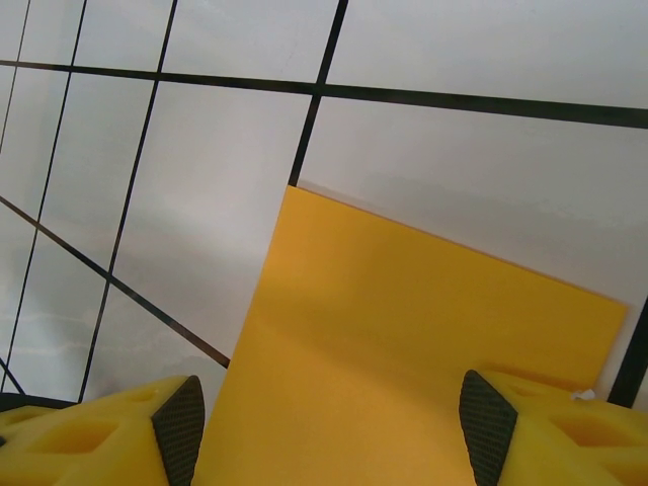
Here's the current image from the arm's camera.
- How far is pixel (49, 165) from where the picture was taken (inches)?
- Close to 9.9 in.
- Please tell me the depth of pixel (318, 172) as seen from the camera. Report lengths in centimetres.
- Around 12.7 cm.
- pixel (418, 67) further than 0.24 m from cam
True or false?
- False
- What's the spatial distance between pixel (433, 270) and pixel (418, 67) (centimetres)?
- Approximately 5.6 cm.
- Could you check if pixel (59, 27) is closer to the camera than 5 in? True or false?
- False
